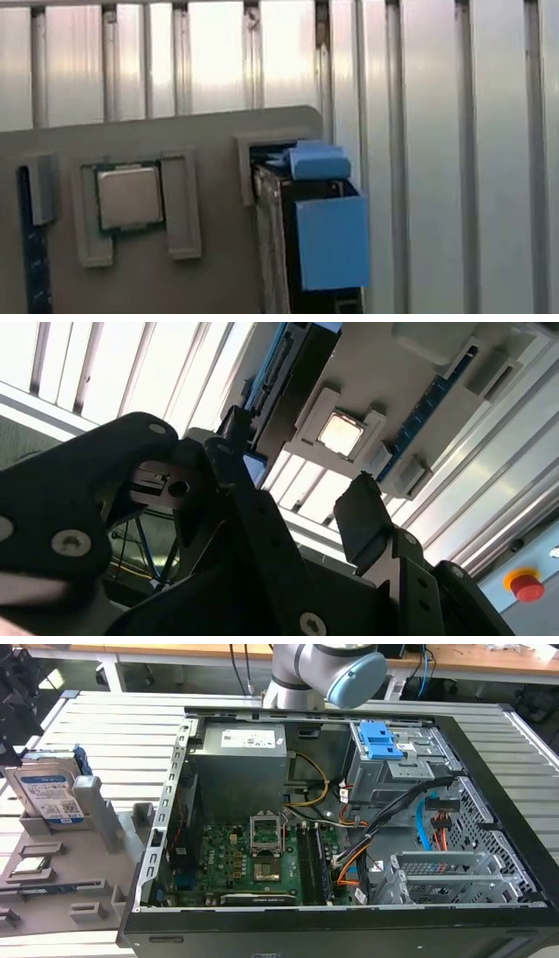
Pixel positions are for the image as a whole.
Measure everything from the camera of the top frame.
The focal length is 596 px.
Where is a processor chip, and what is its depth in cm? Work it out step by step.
Position in the image: (131, 199)
Edge pixels: (126, 167), (133, 229)
Size in the image = sqrt((133 - 126)^2 + (229 - 167)^2) = 62 px
True size: about 3.3 cm
Distance from the camera = focal length * true size / size in the image = 596 * 3.3 / 62 = 31.7 cm
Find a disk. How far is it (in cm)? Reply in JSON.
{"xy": [317, 247], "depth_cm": 17.2}
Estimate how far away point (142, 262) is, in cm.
32.1
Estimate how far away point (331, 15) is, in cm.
33.6
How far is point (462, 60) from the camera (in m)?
0.34
